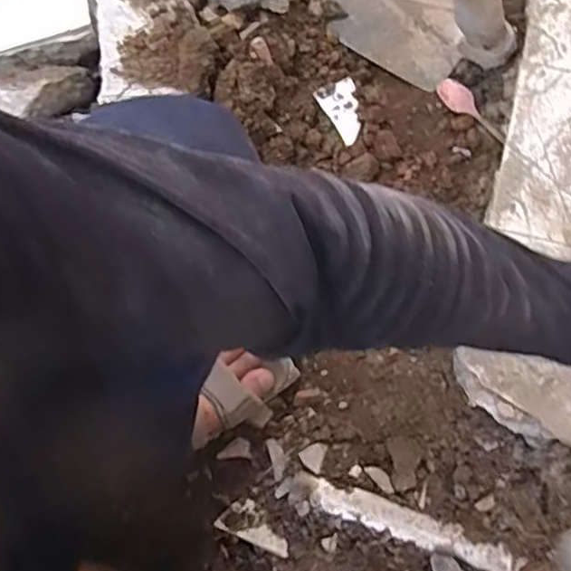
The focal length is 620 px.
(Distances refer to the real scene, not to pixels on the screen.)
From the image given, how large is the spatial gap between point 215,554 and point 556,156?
57.6 cm

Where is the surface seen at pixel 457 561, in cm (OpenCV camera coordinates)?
(18.6, 29.6, 69.4)

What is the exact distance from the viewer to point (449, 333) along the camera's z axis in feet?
1.142

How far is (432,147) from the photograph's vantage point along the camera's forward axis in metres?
0.759

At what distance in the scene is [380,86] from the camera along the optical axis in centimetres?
79.5

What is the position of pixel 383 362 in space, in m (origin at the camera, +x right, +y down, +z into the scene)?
(0.117, 0.090, 0.749)

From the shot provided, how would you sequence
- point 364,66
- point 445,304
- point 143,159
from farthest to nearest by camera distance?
point 364,66
point 445,304
point 143,159

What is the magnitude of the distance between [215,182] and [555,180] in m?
0.526

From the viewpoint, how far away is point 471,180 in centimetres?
73.5

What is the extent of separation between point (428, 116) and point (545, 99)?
0.143 meters

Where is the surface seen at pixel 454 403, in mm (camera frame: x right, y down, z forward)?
(191, 132, 713)

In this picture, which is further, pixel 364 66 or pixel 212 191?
pixel 364 66

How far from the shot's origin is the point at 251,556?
2.337ft

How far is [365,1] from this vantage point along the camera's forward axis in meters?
0.775

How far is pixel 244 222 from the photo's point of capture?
245 millimetres

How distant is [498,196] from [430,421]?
0.267 metres

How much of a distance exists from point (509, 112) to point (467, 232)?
42.1cm

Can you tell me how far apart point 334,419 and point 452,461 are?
141mm

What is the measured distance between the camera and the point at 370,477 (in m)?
0.722

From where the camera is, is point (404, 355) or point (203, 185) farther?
point (404, 355)

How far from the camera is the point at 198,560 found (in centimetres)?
71.3

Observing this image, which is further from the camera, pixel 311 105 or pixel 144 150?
pixel 311 105

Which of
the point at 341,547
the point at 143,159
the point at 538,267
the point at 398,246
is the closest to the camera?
the point at 143,159
